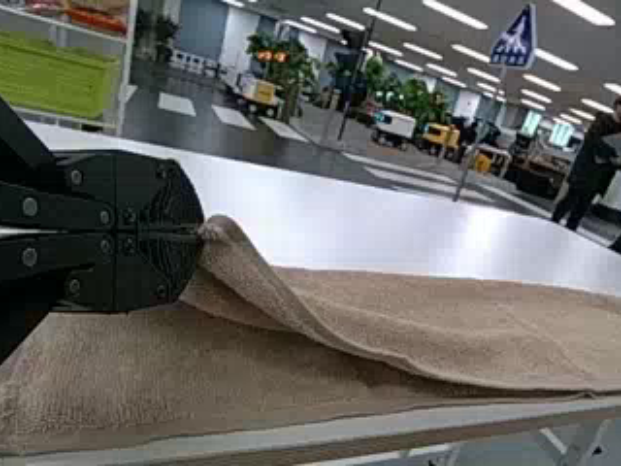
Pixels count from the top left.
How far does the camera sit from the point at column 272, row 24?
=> 7.11 m
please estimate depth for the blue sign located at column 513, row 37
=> 3.28 m
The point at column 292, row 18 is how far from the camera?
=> 7.01 m
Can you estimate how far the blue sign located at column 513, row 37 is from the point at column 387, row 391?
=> 3.81 m
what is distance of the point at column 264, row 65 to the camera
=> 7.04 m
